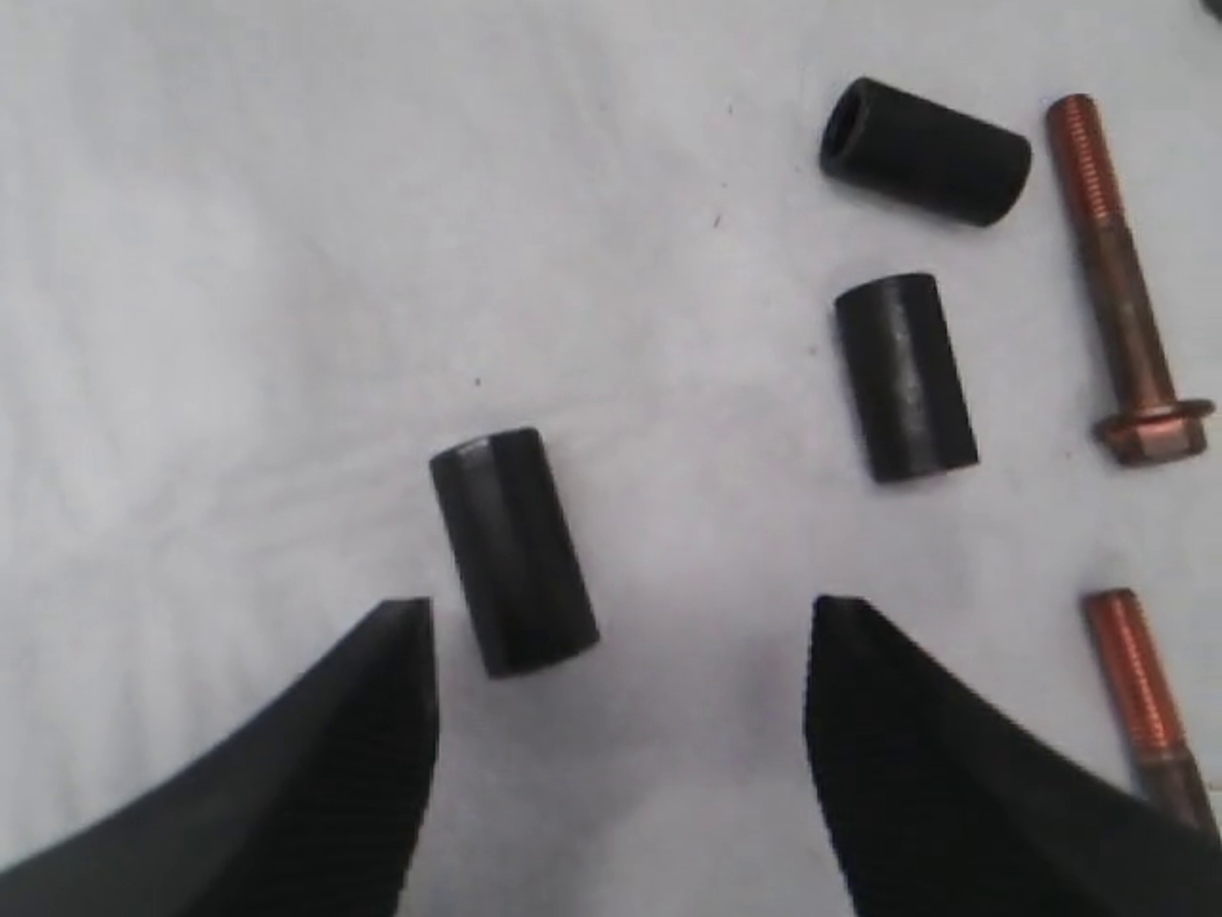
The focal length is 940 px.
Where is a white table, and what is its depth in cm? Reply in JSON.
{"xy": [249, 249], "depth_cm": 14.2}
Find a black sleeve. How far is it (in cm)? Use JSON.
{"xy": [510, 553], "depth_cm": 13.2}
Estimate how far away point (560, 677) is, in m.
0.14
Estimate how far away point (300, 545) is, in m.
0.14
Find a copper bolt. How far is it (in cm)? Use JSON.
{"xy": [1123, 279], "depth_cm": 17.1}
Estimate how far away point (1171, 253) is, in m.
0.19
